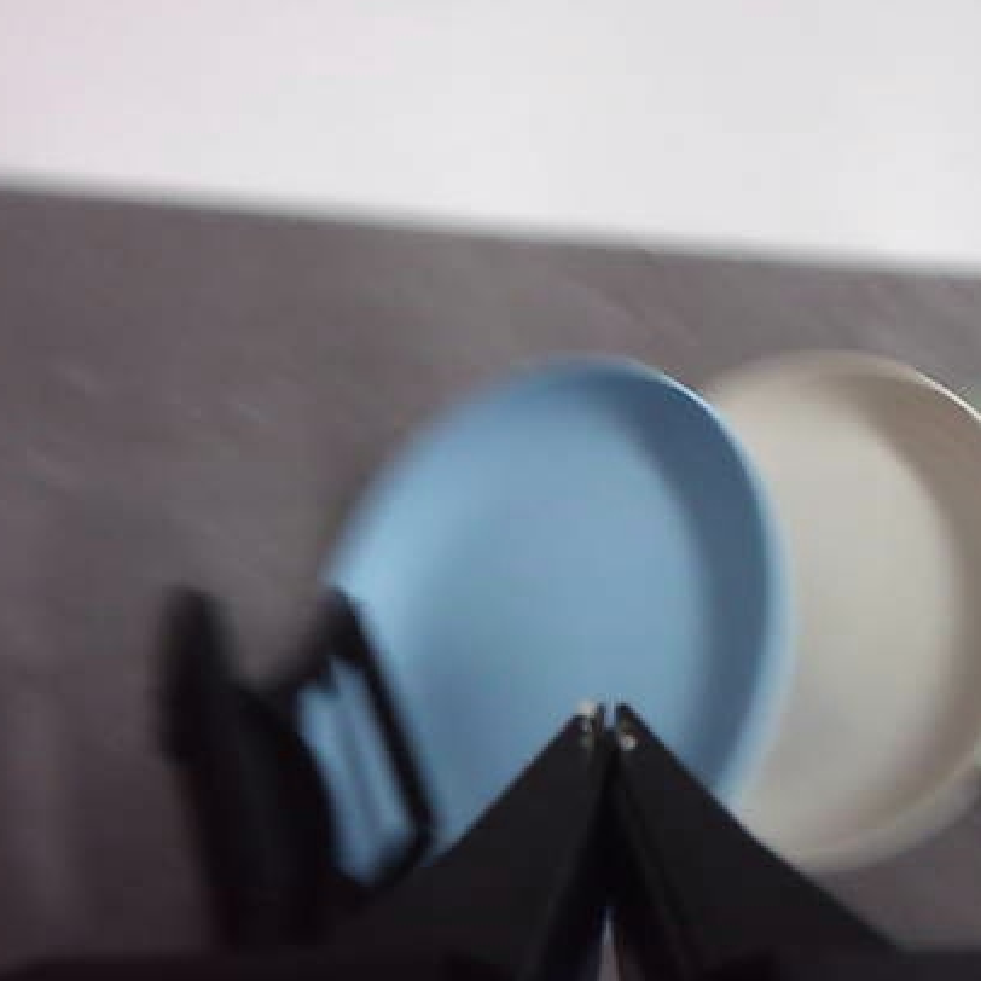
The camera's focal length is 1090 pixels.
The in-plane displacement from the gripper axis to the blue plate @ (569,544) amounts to 0.013 meters left and 0.073 meters down.
